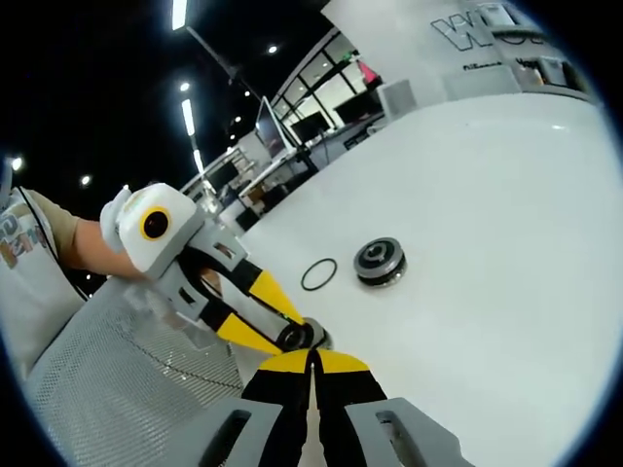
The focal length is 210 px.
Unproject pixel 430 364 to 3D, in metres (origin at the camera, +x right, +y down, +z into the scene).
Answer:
(0.064, 0.064, 0.087)

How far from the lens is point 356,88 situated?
2.377 metres

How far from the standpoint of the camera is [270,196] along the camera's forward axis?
128.07 inches

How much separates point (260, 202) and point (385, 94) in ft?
9.464

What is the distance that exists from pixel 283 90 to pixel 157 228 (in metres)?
4.328

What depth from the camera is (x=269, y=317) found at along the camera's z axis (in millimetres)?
208

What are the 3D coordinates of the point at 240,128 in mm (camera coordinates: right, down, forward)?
(-1634, -2674, 3861)

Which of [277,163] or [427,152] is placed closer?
[427,152]

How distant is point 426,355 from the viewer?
0.092 meters

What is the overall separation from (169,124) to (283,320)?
3432 millimetres

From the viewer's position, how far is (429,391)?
0.075 meters

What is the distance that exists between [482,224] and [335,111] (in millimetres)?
3324

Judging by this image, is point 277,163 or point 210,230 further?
point 277,163

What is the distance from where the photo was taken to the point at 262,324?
0.205m

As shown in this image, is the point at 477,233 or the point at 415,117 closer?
the point at 477,233

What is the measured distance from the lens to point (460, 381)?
0.068 metres

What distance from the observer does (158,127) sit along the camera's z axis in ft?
6.383
